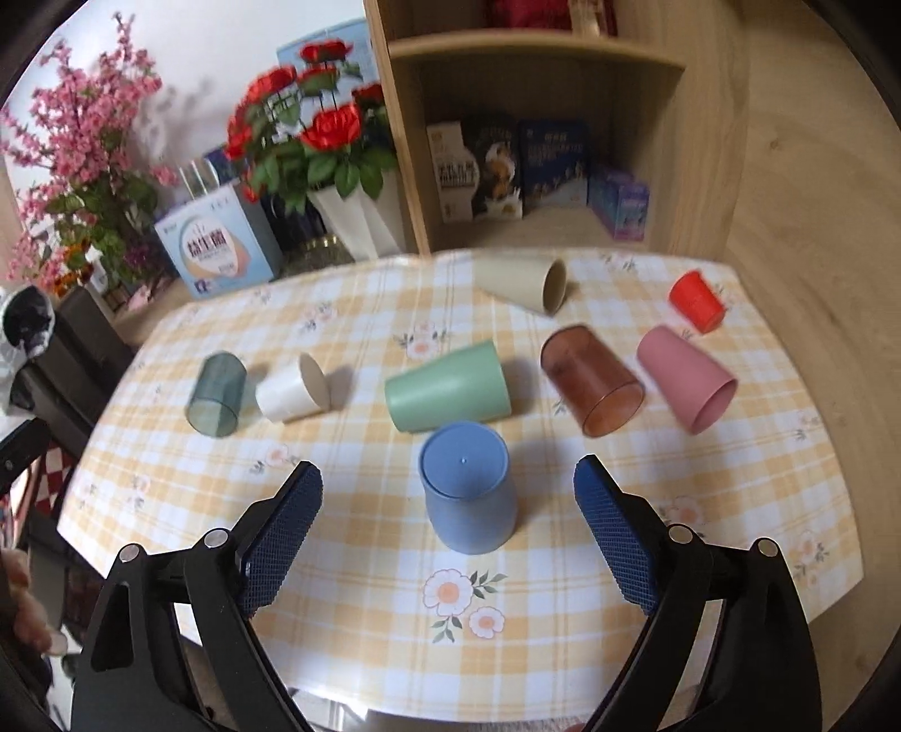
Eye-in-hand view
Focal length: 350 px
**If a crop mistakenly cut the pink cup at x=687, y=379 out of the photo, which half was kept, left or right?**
Left

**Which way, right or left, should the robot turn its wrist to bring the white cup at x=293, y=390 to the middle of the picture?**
Left

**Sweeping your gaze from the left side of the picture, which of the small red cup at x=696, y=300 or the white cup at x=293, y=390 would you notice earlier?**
The white cup

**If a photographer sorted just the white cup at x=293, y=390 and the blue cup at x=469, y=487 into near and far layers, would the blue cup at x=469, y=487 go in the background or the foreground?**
The foreground

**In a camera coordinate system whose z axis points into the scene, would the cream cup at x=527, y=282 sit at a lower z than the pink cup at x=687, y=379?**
No

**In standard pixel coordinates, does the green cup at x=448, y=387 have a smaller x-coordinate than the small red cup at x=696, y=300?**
Yes

